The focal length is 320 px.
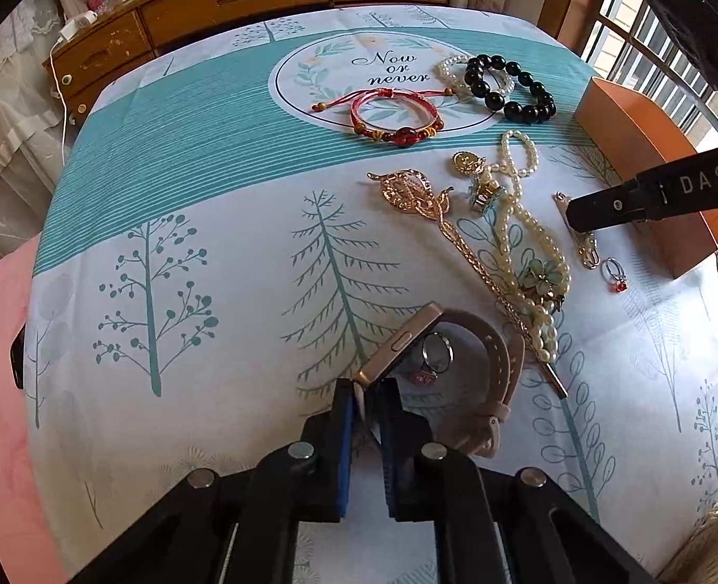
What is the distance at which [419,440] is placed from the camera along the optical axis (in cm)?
8.4

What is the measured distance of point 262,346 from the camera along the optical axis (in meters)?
0.136

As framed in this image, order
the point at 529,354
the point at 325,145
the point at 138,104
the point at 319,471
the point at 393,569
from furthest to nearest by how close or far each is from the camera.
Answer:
the point at 138,104, the point at 325,145, the point at 529,354, the point at 393,569, the point at 319,471

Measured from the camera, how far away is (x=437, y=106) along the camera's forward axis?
20.3 centimetres

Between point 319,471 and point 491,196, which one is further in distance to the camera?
point 491,196

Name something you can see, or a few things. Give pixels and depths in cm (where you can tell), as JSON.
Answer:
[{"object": "tree-print tablecloth", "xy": [204, 267], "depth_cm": 15.2}, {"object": "wooden dresser", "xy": [257, 1]}, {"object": "pink strap", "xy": [499, 364], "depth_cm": 12.5}, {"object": "silver ring", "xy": [435, 356]}]

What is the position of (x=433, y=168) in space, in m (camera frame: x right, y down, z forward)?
(0.044, -0.073, 0.177)

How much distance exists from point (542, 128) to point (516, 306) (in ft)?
0.542

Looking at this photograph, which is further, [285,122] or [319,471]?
[285,122]

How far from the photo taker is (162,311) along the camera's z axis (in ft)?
0.469

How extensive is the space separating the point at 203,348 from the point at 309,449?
0.276 feet

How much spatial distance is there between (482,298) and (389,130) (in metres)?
0.122

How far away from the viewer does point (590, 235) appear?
15.3 centimetres

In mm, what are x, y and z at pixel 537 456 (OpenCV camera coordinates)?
(81, 73, 114)

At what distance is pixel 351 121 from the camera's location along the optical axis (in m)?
0.195

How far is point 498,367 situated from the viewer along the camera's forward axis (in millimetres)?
125

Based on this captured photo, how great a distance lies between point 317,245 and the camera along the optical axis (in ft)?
0.510

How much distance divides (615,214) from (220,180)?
8.78 inches
